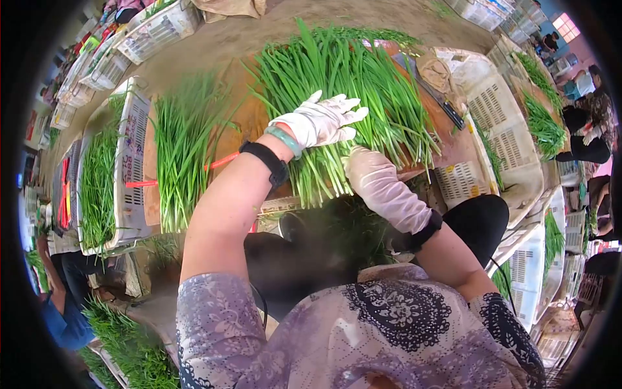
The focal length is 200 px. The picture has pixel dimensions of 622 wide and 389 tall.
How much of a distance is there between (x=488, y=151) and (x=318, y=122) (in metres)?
0.966

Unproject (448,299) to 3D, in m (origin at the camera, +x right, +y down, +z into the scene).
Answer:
(0.140, 0.118, 0.170)

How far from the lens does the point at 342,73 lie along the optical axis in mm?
383

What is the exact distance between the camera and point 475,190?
54.7cm

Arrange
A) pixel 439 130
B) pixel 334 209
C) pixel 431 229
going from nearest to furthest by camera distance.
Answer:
pixel 431 229 → pixel 439 130 → pixel 334 209

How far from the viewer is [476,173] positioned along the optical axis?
0.516 metres

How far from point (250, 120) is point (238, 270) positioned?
0.310m

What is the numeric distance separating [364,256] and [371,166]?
1.664ft

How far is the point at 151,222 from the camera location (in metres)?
0.347

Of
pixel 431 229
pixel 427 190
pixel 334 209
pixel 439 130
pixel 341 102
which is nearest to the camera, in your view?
pixel 431 229

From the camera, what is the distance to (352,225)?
2.297 feet

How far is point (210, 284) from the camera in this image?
161 mm

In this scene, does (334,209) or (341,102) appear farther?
(334,209)

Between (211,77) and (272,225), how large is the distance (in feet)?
1.778

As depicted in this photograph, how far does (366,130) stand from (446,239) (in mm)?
250

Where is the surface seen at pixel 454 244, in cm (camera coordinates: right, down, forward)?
(18.5, 7.1, 23.2)

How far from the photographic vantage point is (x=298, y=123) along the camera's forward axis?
10.61 inches

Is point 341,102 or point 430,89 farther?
point 430,89

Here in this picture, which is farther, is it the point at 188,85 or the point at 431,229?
the point at 188,85

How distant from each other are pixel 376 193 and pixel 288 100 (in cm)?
25.3

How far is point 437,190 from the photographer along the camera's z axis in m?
0.800

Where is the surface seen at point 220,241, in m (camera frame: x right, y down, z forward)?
(-0.112, 0.050, 0.192)

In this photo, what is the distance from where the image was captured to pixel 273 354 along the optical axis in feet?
0.440
